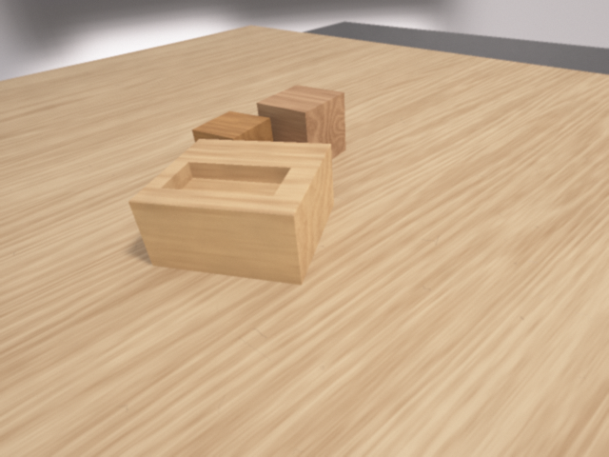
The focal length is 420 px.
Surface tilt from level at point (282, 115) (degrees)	90
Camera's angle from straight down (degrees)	55
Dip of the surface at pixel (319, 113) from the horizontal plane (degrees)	90
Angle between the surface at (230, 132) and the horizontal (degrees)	1
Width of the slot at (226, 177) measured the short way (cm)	3
